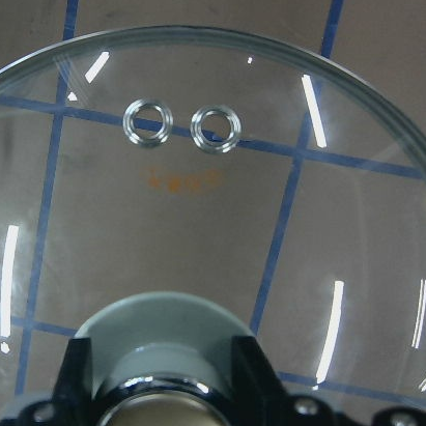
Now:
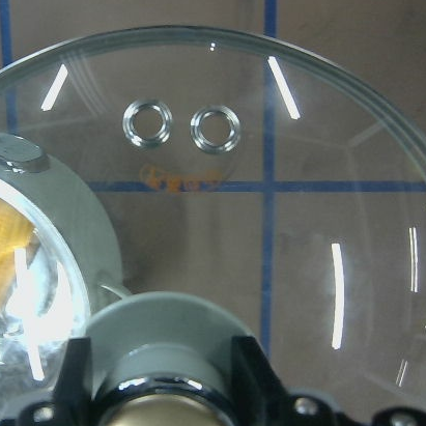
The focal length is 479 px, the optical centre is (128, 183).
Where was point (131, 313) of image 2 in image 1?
moved
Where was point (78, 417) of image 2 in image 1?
on the gripper
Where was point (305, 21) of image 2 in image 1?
out of view
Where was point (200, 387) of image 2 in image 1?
moved
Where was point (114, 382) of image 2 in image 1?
moved
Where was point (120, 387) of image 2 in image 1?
moved
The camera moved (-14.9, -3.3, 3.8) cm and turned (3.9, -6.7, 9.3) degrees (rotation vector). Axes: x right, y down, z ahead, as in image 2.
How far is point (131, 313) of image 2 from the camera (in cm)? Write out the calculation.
In image 1: it moved, so can't triangulate
Depth ≈ 15.8 cm
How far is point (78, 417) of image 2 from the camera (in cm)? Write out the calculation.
In image 1: it moves with the camera, so can't triangulate
Depth ≈ 11.8 cm
